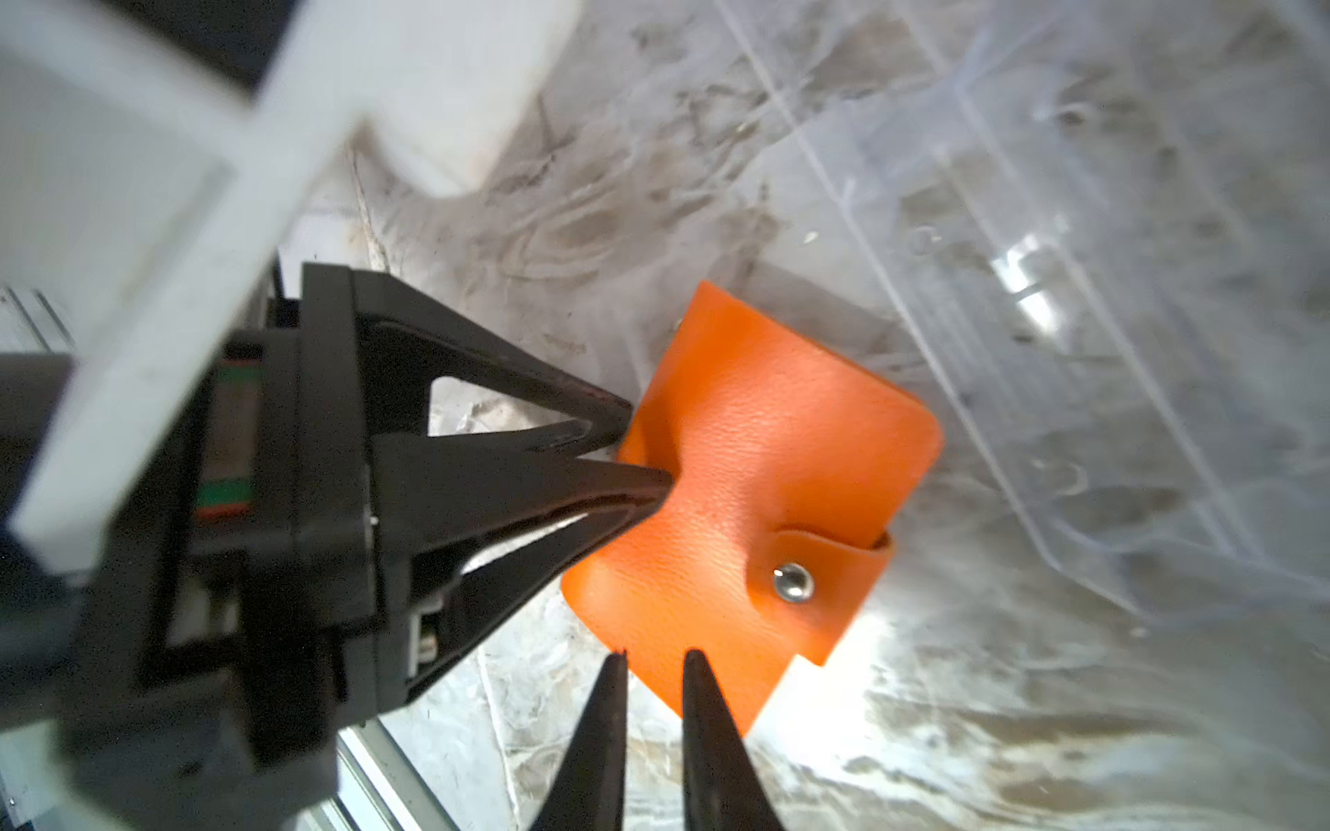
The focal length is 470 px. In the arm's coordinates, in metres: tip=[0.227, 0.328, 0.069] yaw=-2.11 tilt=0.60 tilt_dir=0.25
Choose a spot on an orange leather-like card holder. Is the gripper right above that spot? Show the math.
Orange leather-like card holder: pixel (796, 448)
Where the gripper would land: (713, 599)
Gap right in the picture ≈ 0.022 m
Gap up in the picture ≈ 0.041 m
Picture right, in the arm's axes = (cos(yaw), sin(yaw)) = (cos(-2.11), sin(-2.11)) = (-0.513, -0.858)
Picture up, in the arm's axes = (-sin(yaw), cos(yaw)) = (0.858, -0.513)
Move = gap right × picture right + gap up × picture up = 0.022 × (-0.513, -0.858) + 0.041 × (0.858, -0.513) = (0.024, -0.040) m
Goal = tip + move = (0.227, 0.328) + (0.024, -0.040) = (0.251, 0.288) m
Distance to move = √(0.024² + (-0.040)²) = 0.047 m
Lined up (within 0.02 m)? 0.047 ≥ 0.02, so no
